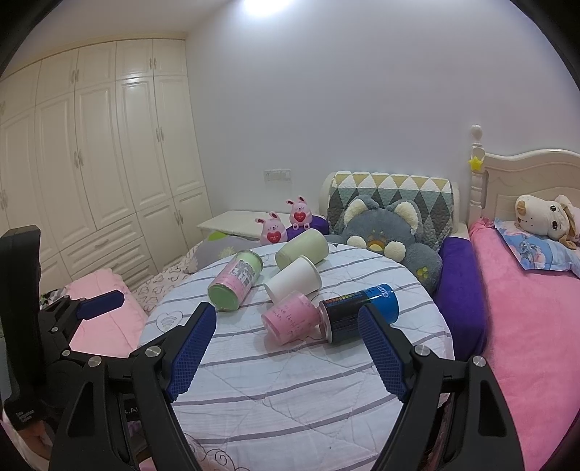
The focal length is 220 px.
<question>Looking at the pink cup @ (290, 317), how wide is it?</question>
<answer>~0.072 m</answer>
<question>How far away does the striped pale-blue cloth @ (307, 404) sit from the point where this was shot?</question>
<answer>~0.216 m</answer>
<question>For the white paper cup @ (301, 277) and the pink cup @ (290, 317), which is farther from the camera?</question>
<answer>The white paper cup</answer>
<question>Now find how far the pink cup @ (290, 317) is from the white paper cup @ (301, 277).</question>
<answer>~0.097 m</answer>
